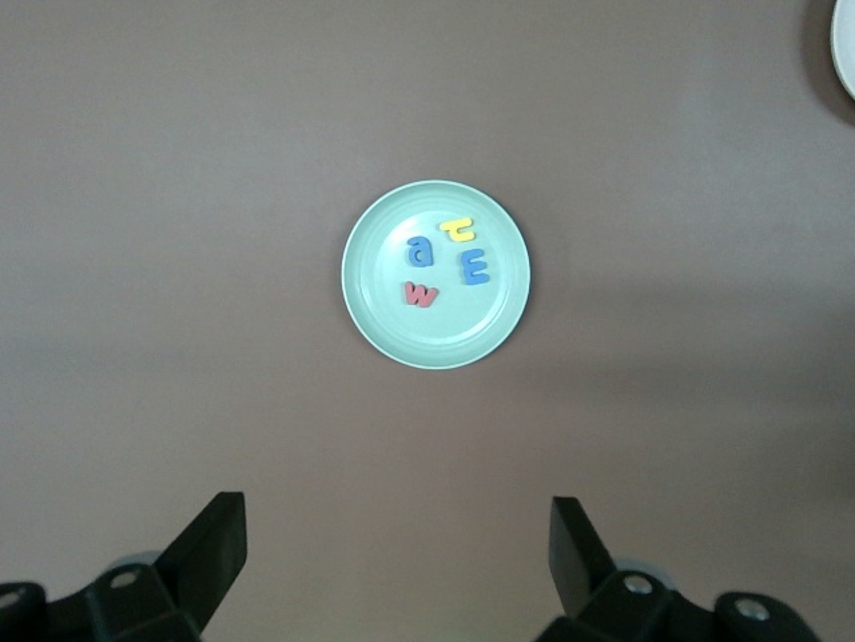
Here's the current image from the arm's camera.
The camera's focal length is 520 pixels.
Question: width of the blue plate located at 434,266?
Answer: 19.8 cm.

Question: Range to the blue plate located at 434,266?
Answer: 56.6 cm.

